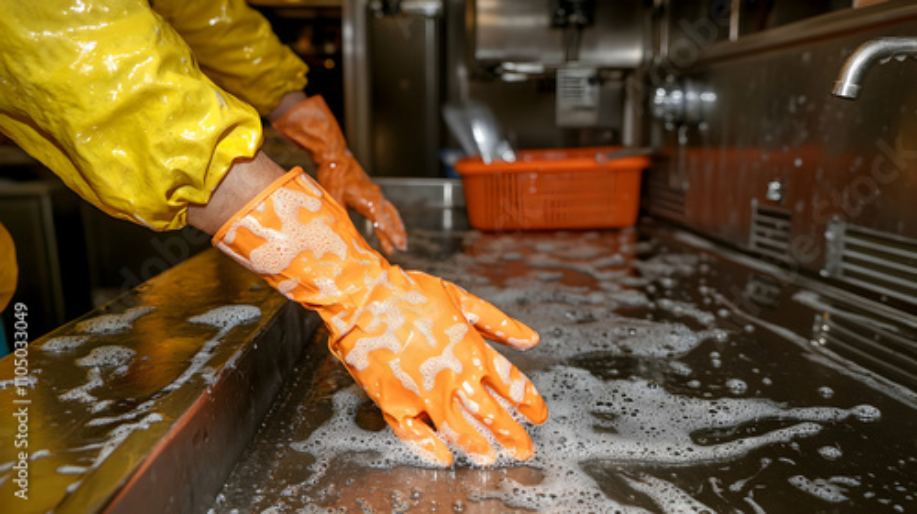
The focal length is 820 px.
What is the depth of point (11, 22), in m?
0.558
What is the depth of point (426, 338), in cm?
65.9
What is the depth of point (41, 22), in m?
0.561
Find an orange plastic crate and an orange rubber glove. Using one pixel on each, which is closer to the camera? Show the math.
Orange plastic crate: pixel (552, 189), depth ≈ 147.9 cm
Orange rubber glove: pixel (393, 324), depth ≈ 66.1 cm
Depths: 66.1 < 147.9
Closer to the camera: orange rubber glove
